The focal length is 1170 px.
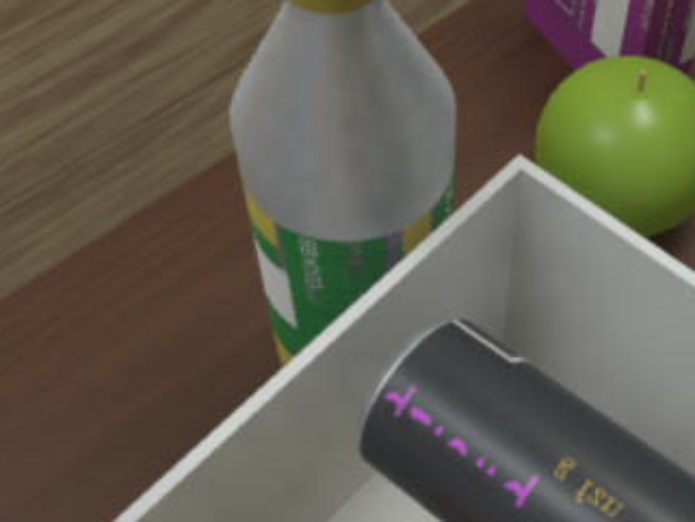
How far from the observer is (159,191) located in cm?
94.9

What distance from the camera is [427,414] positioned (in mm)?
327

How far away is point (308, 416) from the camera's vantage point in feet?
1.233

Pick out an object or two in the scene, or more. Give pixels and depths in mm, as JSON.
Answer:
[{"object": "can", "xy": [592, 520], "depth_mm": 299}]

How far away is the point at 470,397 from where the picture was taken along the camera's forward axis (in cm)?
32.4

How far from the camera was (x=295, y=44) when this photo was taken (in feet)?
1.076
